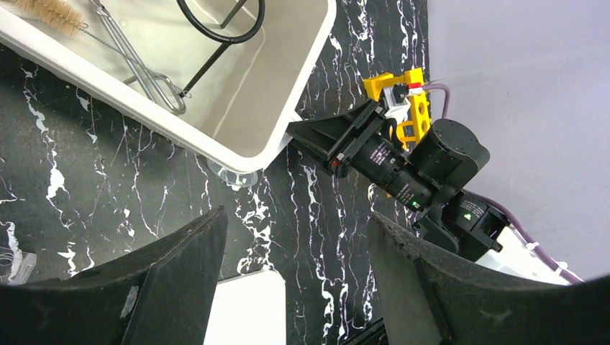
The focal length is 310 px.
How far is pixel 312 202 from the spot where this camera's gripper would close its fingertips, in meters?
0.351

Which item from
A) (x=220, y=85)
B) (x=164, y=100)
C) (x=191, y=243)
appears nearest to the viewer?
(x=191, y=243)

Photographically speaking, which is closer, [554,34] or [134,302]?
[134,302]

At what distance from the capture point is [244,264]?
421 mm

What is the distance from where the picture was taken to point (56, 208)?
288 millimetres

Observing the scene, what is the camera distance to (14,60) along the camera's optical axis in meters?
0.267

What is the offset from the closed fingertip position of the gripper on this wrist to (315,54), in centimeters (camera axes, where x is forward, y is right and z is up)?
(14.8, 1.8, 13.4)

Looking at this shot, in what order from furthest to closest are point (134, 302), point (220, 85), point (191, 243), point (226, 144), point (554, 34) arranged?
point (554, 34) → point (220, 85) → point (226, 144) → point (191, 243) → point (134, 302)

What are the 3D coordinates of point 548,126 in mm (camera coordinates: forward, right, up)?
(604, 490, 96)

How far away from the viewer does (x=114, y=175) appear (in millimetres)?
318

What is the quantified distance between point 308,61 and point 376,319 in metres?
0.539

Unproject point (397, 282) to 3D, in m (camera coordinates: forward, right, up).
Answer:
(0.102, 0.032, -0.035)

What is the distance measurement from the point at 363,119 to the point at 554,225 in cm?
51.6

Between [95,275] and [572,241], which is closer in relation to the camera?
[95,275]

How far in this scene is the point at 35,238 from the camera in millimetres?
279

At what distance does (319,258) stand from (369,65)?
0.364 m

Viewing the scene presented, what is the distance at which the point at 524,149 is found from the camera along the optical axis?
636 millimetres

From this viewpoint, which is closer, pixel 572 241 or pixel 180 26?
pixel 180 26

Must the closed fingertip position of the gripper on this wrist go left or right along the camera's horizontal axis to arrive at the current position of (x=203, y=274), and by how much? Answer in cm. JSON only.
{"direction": "left", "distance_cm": 3.3}

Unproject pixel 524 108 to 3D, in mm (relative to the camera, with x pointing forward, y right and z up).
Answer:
(627, 460, 138)

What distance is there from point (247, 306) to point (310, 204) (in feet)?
0.576

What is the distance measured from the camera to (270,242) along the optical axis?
449 mm

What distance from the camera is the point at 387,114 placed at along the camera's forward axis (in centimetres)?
43.0

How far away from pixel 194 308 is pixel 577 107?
0.741m

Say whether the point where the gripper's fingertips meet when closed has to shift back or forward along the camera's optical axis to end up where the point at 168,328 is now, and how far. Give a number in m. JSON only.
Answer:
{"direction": "back", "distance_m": 0.064}

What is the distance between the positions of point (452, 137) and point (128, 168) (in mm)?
348

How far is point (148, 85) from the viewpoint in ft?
1.086
